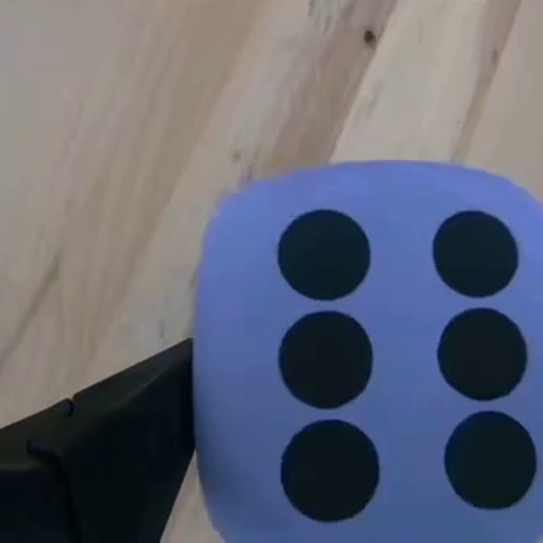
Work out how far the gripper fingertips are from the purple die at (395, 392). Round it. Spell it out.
One inch.
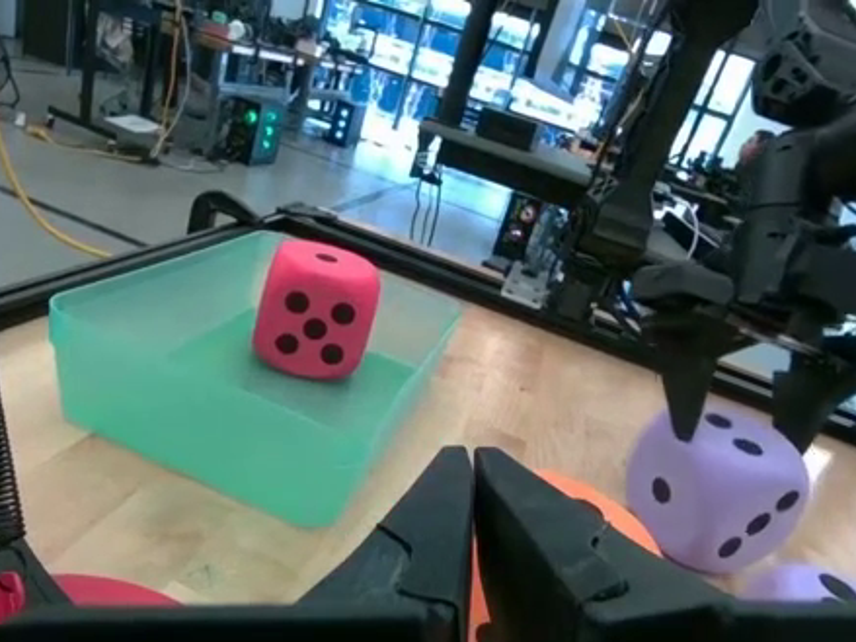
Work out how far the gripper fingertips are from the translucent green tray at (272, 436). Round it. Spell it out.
Eight inches.
